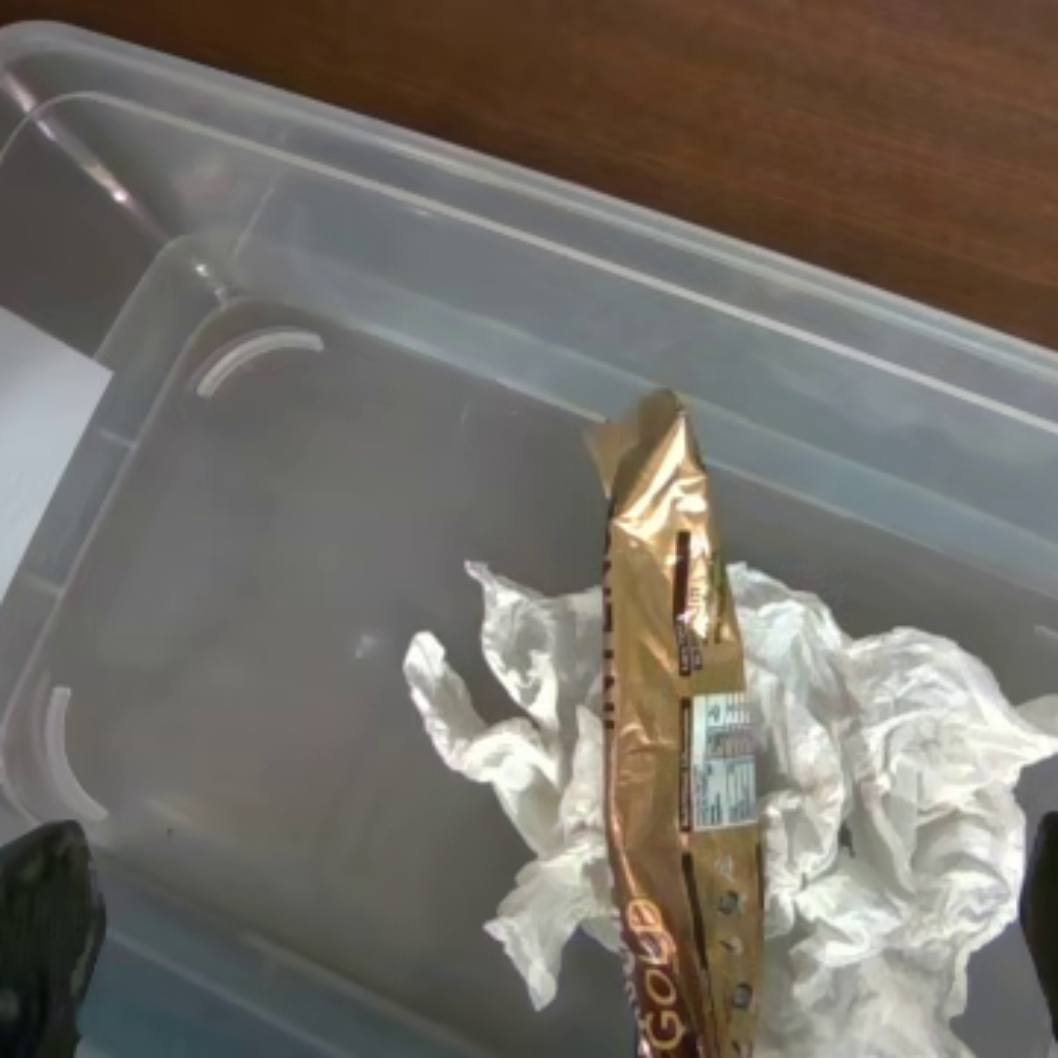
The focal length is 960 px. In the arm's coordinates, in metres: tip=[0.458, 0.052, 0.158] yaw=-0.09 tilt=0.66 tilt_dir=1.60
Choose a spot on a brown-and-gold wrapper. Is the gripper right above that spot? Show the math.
Brown-and-gold wrapper: pixel (680, 733)
Going straight down, the gripper lands at: (611, 792)
Offset right in the picture ≈ 0.015 m
Offset up in the picture ≈ 0.013 m
Picture right, in the arm's axes = (cos(yaw), sin(yaw)) = (cos(-0.09), sin(-0.09)) = (0.996, -0.090)
Picture up, in the arm's axes = (-sin(yaw), cos(yaw)) = (0.090, 0.996)
Move = offset right × picture right + offset up × picture up = 0.015 × (0.996, -0.090) + 0.013 × (0.090, 0.996) = (0.016, 0.012) m
Goal = tip + move = (0.458, 0.052) + (0.016, 0.012) = (0.474, 0.064) m
Distance to move = √(0.016² + 0.012²) = 0.02000 m
Lined up (within 0.02 m)? 0.02000 ≥ 0.02, so no
